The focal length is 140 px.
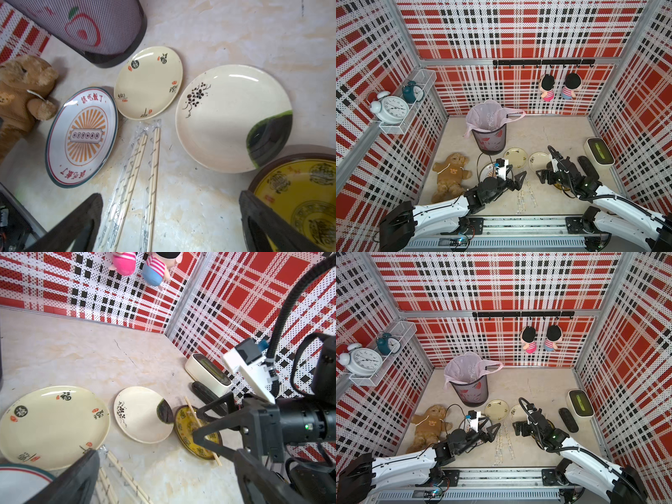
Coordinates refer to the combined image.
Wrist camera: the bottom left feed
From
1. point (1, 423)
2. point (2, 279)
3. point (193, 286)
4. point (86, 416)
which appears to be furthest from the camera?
point (193, 286)

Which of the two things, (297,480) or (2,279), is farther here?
(2,279)

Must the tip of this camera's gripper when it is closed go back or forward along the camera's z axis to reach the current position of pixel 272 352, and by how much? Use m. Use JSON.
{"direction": "forward", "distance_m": 0.092}

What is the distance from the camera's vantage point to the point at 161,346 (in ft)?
2.27

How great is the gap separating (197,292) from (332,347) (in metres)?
0.71

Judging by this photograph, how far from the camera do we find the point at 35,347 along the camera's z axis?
0.34 metres

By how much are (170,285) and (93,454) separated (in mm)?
775

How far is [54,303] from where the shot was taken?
0.48 m

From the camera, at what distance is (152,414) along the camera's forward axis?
361 millimetres

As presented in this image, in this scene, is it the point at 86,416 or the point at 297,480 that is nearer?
the point at 86,416

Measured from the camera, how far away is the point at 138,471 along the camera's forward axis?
0.25 metres

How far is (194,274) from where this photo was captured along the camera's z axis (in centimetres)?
71.7

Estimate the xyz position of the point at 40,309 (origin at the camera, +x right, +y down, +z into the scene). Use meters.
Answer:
(-0.431, -0.216, 0.468)

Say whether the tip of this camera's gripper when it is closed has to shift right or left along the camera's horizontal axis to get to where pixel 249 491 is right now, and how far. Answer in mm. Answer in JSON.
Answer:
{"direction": "right", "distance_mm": 47}

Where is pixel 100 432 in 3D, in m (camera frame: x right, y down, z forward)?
(-0.128, 0.097, 0.265)

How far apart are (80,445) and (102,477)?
6.1cm

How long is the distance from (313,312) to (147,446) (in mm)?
661

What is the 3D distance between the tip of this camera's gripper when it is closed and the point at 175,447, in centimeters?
25.5

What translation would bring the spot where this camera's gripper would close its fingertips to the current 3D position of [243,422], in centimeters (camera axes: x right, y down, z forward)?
(9.0, -0.1, 7.2)

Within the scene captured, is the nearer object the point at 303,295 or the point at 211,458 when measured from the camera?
the point at 211,458

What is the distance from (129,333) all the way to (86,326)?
0.553 ft

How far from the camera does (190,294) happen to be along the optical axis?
2.519 feet

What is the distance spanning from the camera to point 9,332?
0.33 metres

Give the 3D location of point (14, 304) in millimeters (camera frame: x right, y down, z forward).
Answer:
(-474, -213, 426)

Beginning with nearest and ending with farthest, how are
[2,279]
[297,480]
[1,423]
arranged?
[1,423], [297,480], [2,279]

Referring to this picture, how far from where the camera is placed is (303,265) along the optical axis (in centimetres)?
48.7

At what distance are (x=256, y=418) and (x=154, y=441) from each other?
0.676 ft
